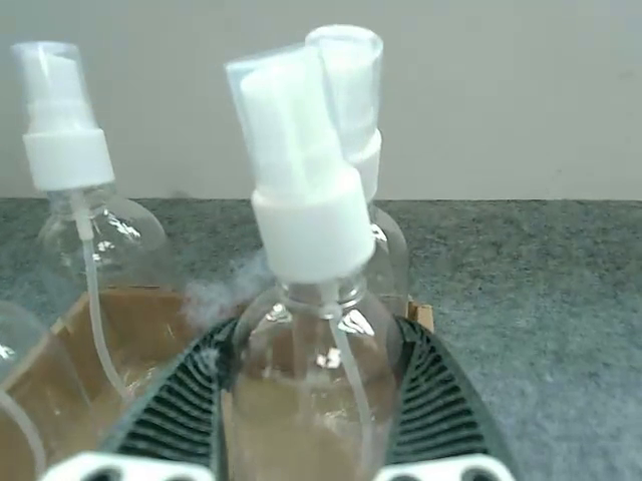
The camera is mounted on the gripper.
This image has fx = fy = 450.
| the surface at <283, 42> observed depth | 29 cm |
| additional distance the surface at <230, 199> beyond the surface at <549, 410> | 18 cm |
| the surface at <516, 415> observed depth | 18 cm |
| the surface at <600, 35> distance from viewpoint | 27 cm |
| the surface at <73, 40> z distance from camera | 31 cm |
